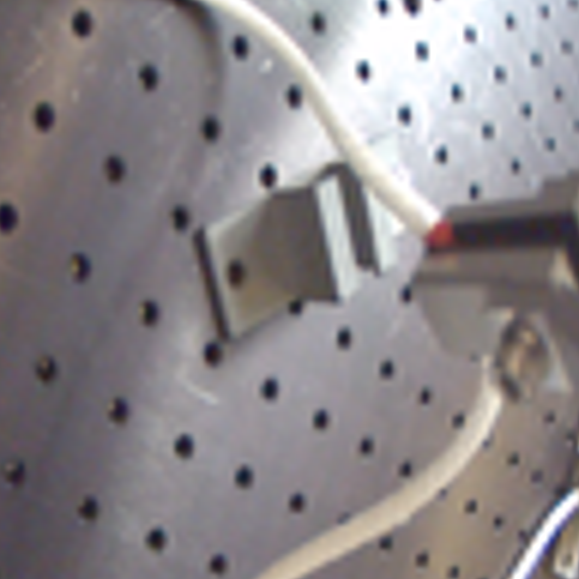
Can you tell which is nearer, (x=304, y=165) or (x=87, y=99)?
(x=87, y=99)

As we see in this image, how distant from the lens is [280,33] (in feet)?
0.66

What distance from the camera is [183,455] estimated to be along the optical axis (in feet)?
0.67

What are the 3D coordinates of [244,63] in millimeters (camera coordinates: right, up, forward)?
(-15, 57, 208)

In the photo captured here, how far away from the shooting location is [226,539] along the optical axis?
0.21m

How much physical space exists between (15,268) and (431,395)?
173mm

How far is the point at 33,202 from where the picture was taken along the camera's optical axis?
0.17 m

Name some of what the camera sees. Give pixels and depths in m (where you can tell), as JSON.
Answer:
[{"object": "cable", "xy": [322, 111]}, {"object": "skewed metal fixture", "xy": [292, 250], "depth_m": 0.211}]

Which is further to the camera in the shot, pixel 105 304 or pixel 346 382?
pixel 346 382

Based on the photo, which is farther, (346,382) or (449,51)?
(449,51)

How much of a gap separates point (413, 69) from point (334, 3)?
0.04 metres

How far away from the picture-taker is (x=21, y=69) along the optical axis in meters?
0.17

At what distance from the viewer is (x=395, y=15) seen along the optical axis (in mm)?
248

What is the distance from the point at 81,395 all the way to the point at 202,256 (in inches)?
2.00

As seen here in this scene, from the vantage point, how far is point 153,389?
0.19m

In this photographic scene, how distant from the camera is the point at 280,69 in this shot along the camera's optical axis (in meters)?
0.22

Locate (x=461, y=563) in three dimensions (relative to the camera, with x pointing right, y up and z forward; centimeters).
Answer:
(8.0, -9.7, 28.1)

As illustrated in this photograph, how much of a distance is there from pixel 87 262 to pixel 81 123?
0.03 metres
